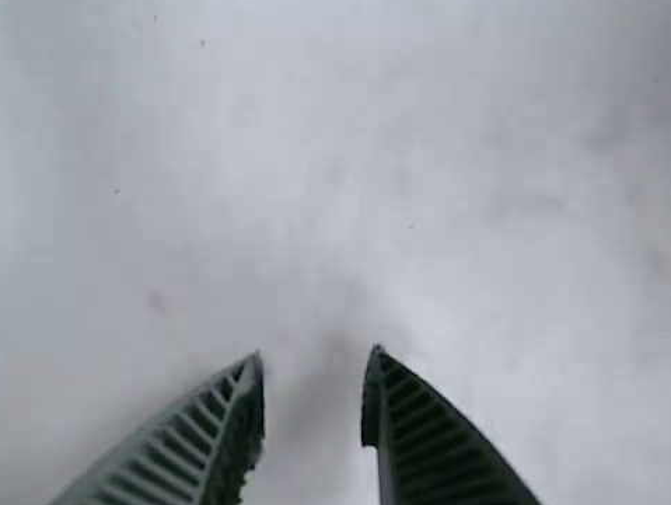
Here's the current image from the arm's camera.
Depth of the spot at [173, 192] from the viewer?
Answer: 6.0 in.
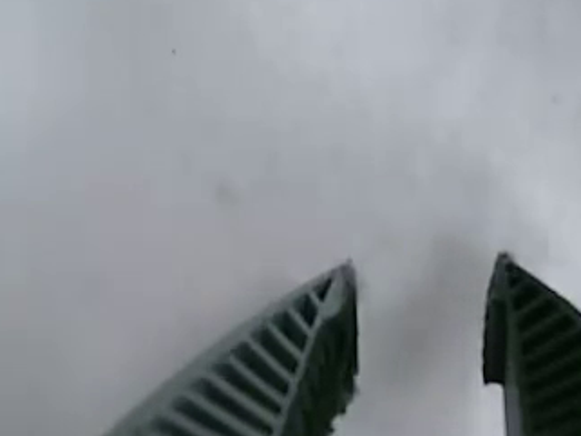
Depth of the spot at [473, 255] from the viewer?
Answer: 5.7 in.
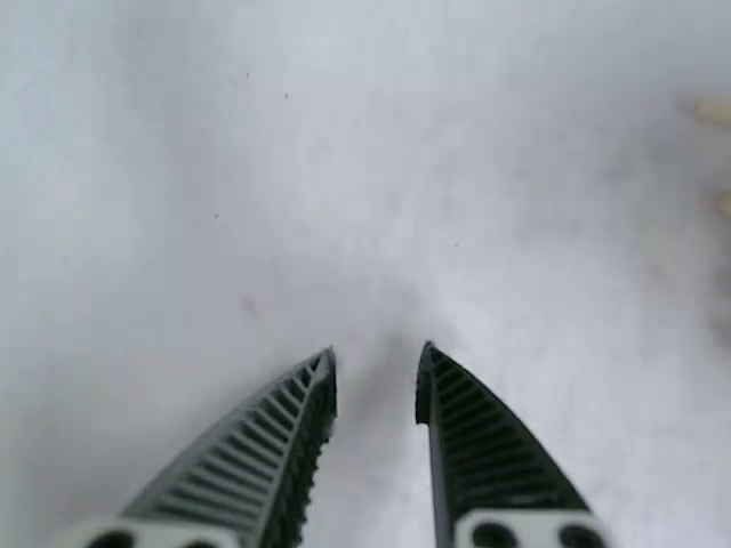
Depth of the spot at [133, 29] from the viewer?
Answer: 6.6 in.
